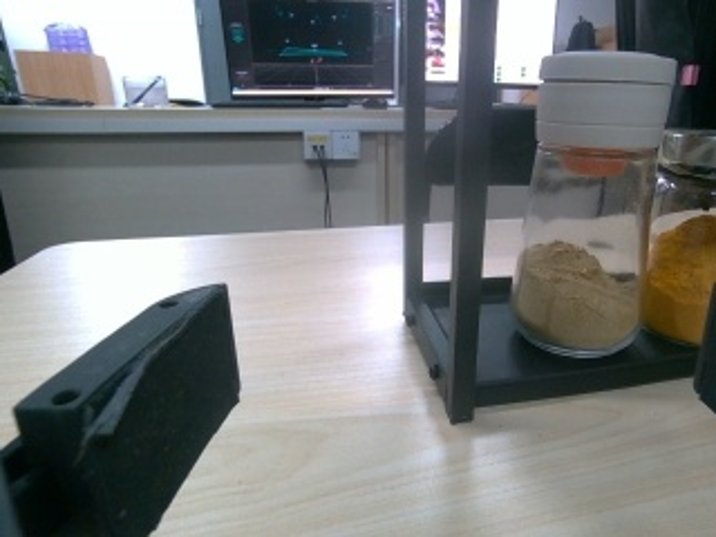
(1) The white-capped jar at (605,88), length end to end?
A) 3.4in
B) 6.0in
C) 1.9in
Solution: B
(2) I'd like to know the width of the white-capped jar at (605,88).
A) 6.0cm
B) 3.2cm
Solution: A
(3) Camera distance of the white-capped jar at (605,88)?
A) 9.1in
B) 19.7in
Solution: A
